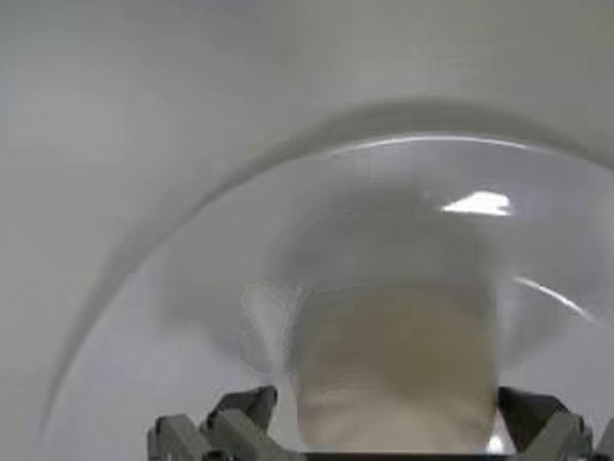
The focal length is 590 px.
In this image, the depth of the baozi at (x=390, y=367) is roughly 23.0 cm.
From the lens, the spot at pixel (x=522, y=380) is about 23.1 cm away.
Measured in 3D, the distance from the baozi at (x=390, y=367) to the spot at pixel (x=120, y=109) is 16.2 cm.
